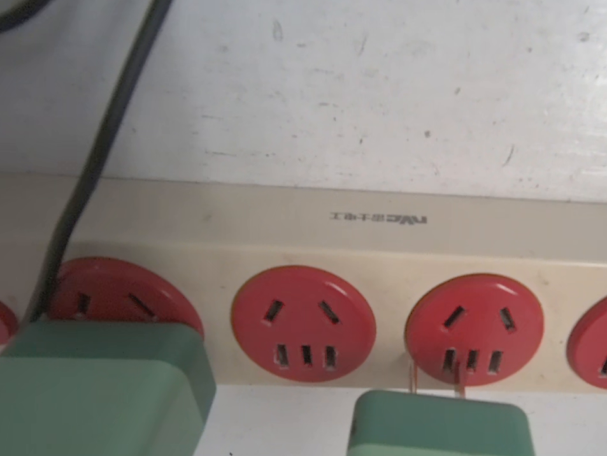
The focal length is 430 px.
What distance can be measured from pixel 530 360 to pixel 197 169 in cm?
10.7

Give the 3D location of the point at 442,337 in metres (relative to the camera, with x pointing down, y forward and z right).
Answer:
(0.027, 0.105, 0.037)

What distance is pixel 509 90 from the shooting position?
4.14 inches

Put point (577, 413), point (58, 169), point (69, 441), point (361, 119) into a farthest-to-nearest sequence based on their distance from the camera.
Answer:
point (577, 413) → point (58, 169) → point (361, 119) → point (69, 441)

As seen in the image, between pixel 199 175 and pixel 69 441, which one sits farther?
pixel 199 175

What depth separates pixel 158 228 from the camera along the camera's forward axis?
113mm

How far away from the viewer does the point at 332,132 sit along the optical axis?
11.8 centimetres

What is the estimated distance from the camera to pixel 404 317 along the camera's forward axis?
0.108 m

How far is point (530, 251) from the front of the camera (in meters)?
0.098

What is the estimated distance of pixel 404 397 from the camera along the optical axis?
88 millimetres

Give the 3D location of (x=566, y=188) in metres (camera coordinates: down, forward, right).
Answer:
(-0.011, 0.116, 0.078)

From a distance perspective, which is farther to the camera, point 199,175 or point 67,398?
point 199,175

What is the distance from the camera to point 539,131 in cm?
10.9

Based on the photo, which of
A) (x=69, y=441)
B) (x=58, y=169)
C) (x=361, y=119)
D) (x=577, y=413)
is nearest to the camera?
(x=69, y=441)

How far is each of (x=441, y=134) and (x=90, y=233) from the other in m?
0.090

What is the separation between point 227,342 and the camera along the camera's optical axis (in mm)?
120

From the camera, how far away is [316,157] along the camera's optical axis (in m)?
0.122

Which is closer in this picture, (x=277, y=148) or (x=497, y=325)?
(x=497, y=325)

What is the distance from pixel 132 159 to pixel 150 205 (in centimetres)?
1.7

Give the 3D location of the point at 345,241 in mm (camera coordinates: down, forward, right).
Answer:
(3, 105, 11)

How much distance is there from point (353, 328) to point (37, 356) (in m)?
0.073

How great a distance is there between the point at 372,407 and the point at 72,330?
2.99 inches
